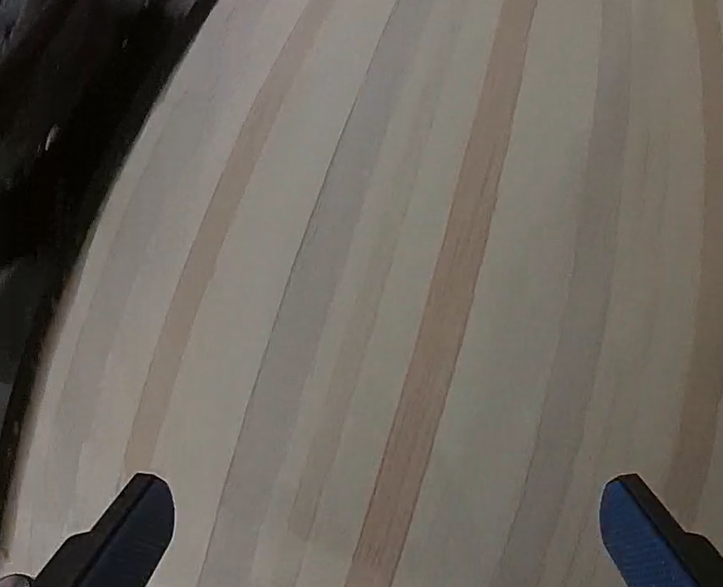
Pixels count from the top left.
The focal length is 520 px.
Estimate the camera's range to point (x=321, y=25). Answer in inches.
It's 7.4 inches away.

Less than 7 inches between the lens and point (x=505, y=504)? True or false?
true

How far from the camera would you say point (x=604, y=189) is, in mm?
Somewhere near 148 millimetres.

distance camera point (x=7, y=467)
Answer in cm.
About 16.5 centimetres from the camera.

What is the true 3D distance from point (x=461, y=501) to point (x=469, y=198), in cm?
Roughly 8.9 centimetres.

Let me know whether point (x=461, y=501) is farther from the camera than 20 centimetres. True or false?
false

